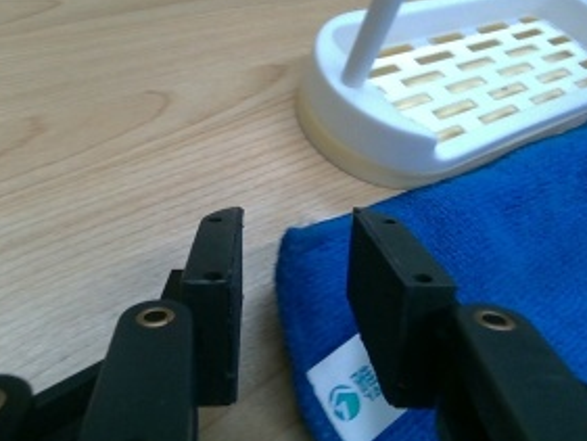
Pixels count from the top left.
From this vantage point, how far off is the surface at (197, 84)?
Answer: 6 in.
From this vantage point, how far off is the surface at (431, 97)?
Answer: 7 in.
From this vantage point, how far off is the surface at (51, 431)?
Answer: 2 in.
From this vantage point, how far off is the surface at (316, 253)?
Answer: 5 in.
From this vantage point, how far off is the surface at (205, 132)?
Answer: 6 in.
